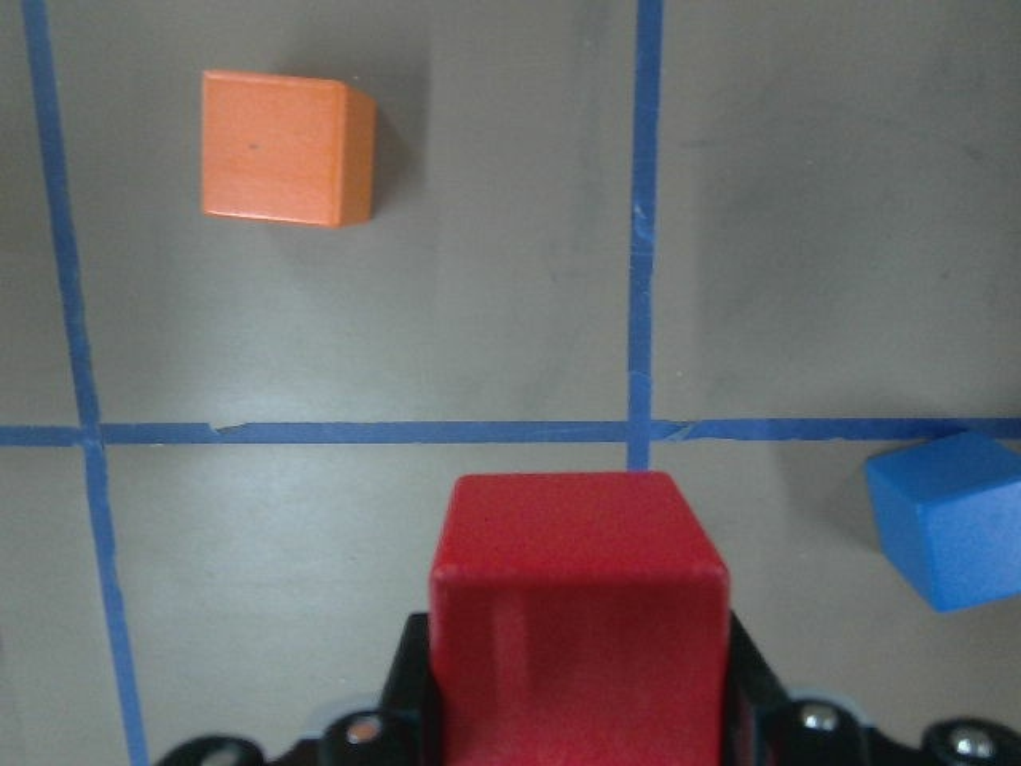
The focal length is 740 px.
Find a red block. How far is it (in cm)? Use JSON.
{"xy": [579, 613], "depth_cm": 12.5}
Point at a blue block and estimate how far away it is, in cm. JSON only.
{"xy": [945, 493], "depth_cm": 28.0}
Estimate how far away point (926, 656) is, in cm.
35.0
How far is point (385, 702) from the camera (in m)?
0.119
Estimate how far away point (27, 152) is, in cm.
30.8
